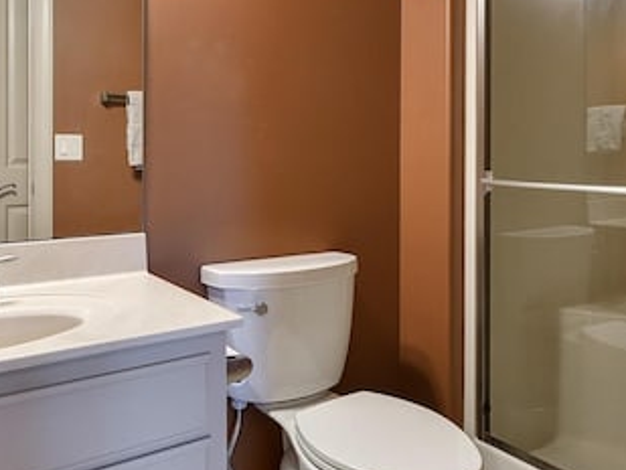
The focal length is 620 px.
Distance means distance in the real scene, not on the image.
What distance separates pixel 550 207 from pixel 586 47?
1.72 ft

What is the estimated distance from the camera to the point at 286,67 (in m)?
1.81

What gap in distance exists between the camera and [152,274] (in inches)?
62.7

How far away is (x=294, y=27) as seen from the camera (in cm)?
183

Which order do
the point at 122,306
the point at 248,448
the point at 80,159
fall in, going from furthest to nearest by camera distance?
the point at 248,448 → the point at 80,159 → the point at 122,306

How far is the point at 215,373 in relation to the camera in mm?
1118

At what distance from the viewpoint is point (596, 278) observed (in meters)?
2.06

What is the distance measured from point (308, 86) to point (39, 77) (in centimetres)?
74

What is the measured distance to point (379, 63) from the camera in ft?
6.62

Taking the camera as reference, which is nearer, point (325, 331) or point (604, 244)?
point (325, 331)

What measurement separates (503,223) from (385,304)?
46cm

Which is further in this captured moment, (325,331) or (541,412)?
(541,412)

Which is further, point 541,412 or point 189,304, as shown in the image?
point 541,412

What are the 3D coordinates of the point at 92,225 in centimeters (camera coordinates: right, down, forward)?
(-54, -2, 152)

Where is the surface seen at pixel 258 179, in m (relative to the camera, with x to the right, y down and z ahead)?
(-0.15, -0.16, 1.76)

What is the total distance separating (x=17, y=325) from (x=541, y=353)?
1.61 metres

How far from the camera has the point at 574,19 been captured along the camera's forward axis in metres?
2.02

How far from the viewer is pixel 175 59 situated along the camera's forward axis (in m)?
1.62

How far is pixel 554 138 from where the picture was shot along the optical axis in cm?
202

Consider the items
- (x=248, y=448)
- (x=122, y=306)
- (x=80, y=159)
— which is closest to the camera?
(x=122, y=306)

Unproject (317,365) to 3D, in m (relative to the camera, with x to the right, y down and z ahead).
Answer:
(0.01, 0.35, 1.66)

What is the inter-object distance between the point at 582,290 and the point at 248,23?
137 cm

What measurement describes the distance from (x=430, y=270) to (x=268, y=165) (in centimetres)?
63
